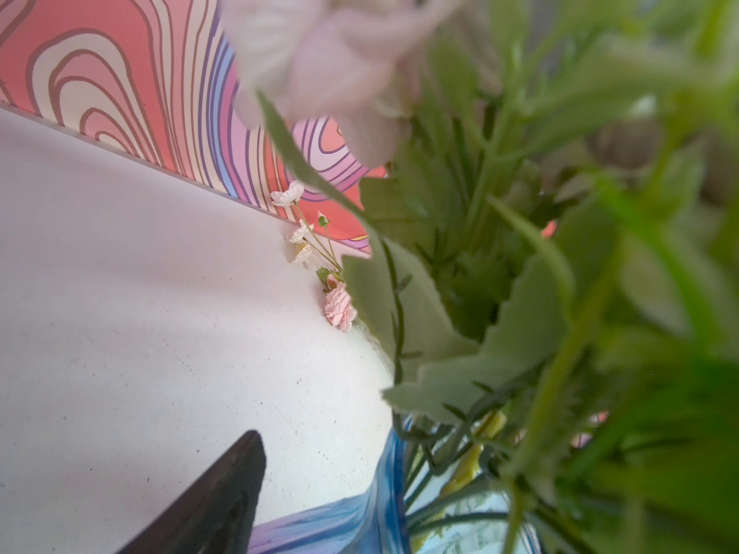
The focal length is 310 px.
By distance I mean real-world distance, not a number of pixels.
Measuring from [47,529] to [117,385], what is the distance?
0.286 feet

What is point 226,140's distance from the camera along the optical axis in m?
0.490

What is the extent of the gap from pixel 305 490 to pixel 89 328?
0.757 ft

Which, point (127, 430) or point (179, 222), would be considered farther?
point (179, 222)

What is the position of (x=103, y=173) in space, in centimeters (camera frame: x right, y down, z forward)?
(-30.6, -11.2, 38.1)

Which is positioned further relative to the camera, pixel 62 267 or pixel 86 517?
pixel 62 267

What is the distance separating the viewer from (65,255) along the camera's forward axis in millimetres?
297

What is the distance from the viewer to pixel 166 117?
1.449 feet

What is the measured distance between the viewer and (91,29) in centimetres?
35.9

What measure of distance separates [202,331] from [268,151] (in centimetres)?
31.0

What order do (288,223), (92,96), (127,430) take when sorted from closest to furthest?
(127,430) < (92,96) < (288,223)

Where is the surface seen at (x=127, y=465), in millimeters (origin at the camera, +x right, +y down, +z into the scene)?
(-171, 125, 236)

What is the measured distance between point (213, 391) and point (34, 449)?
11.3cm

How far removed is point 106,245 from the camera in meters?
0.327

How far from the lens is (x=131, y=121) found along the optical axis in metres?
0.429

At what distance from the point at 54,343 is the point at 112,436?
81 mm

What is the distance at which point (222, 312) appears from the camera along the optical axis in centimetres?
36.9

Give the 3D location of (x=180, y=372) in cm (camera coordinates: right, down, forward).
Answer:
(-17.1, 8.2, 29.8)

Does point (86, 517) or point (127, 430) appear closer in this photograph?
point (86, 517)

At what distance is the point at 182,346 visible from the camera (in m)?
0.314

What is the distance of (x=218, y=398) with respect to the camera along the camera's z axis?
0.306 m

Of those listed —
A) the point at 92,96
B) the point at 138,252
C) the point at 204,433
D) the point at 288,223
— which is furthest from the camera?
the point at 288,223
